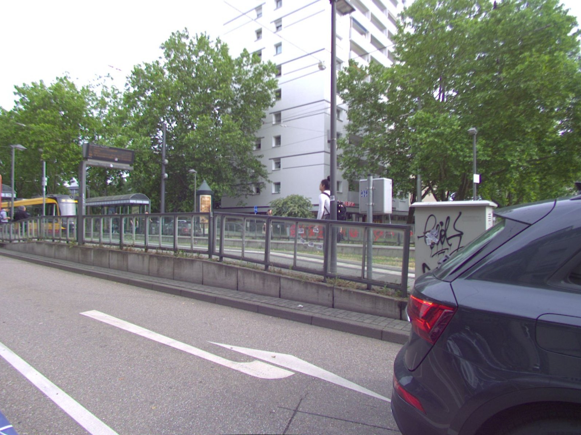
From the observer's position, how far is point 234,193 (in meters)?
39.2

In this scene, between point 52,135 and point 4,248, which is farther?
point 52,135

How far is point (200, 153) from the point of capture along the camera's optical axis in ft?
113

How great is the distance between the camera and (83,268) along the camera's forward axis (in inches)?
383

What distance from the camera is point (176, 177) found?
4183 centimetres

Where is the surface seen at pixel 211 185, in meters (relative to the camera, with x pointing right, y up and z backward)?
(-8.03, 3.23, -36.44)

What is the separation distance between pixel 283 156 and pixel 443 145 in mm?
20747

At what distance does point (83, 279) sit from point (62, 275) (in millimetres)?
1470

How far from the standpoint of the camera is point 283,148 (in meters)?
43.0

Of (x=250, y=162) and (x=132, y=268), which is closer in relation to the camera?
(x=132, y=268)

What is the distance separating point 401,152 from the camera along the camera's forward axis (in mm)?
37435

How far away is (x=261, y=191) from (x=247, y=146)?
28.7 ft

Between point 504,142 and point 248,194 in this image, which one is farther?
point 248,194

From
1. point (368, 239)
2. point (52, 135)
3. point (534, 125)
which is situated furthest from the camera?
point (52, 135)

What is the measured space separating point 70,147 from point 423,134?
35.1 meters

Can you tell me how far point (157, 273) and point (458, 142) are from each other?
81.3ft

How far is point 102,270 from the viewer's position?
9373 millimetres

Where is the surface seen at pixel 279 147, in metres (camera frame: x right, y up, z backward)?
(-1.40, 8.26, -43.71)

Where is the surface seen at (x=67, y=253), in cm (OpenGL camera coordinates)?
(-720, -115, -1119)

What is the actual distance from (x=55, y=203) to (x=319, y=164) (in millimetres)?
25605

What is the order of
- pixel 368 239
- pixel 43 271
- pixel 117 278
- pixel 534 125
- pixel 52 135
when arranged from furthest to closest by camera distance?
pixel 52 135 → pixel 534 125 → pixel 43 271 → pixel 117 278 → pixel 368 239

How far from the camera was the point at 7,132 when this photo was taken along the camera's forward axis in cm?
4042

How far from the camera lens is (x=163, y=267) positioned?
7.95 meters
